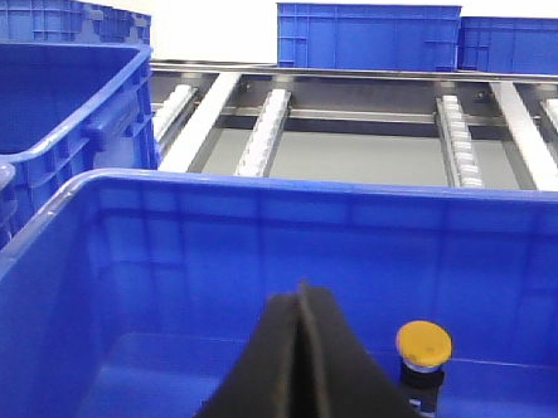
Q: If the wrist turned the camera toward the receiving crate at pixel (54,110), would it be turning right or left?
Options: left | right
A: left
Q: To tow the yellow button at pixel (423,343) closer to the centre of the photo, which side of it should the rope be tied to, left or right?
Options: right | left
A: left
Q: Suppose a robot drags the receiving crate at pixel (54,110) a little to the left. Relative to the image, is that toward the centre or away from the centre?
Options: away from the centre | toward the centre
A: away from the centre
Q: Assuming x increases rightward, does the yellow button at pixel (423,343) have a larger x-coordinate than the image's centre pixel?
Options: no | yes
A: yes
